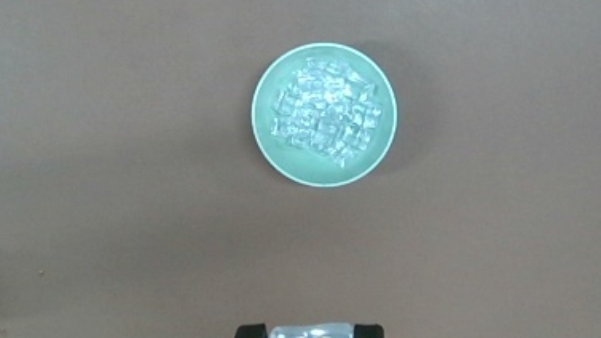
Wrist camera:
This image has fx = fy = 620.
Please work out how wide the pale green bowl is.
=> The width across the pale green bowl works out to 13.9 cm.
How much distance separates the camera from the pale green bowl?
=> The distance from the camera to the pale green bowl is 59.4 cm.
